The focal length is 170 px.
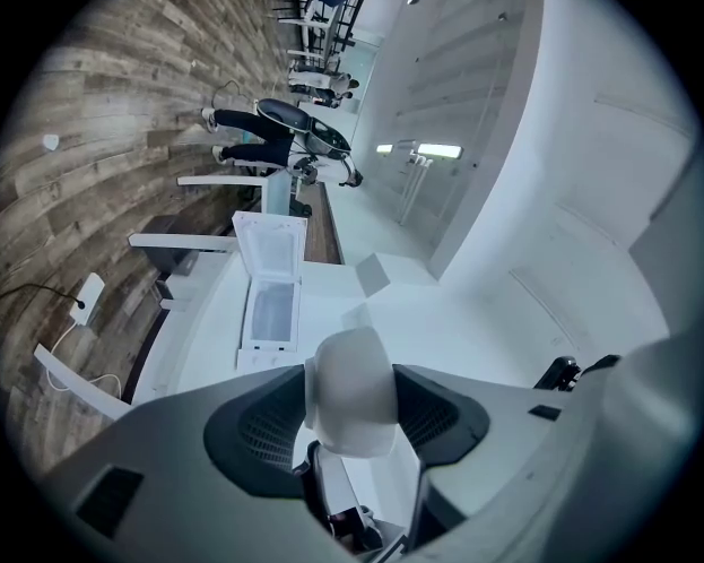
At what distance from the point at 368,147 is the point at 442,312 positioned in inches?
209.70

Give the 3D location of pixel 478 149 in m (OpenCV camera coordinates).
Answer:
(1.868, -1.940, 1.772)

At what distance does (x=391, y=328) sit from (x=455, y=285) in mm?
821

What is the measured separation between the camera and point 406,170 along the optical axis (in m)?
2.955

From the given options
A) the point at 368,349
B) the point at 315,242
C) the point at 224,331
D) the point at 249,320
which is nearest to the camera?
the point at 368,349

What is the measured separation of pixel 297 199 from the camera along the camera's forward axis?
2.996 m

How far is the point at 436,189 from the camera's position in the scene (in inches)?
95.96

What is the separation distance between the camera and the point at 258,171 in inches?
81.17

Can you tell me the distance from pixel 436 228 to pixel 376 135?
12.751ft

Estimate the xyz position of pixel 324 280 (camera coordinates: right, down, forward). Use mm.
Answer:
(-192, -4, 1195)

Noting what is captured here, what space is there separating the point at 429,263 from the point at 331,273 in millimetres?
865

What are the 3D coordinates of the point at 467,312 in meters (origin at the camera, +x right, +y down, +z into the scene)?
(1.071, 0.293, 1.397)

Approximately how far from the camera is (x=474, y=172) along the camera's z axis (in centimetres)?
188.2

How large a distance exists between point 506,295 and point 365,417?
2.149 metres

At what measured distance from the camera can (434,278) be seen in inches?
53.23

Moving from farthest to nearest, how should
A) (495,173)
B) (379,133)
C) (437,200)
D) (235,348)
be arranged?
1. (379,133)
2. (437,200)
3. (495,173)
4. (235,348)

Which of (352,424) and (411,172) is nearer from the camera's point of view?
(352,424)

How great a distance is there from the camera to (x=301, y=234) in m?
0.540

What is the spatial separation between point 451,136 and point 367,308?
323.0 cm

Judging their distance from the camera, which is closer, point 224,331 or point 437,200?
point 224,331

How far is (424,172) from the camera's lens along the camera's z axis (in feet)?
7.895

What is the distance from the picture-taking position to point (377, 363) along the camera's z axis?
0.100m

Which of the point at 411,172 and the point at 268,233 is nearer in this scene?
the point at 268,233
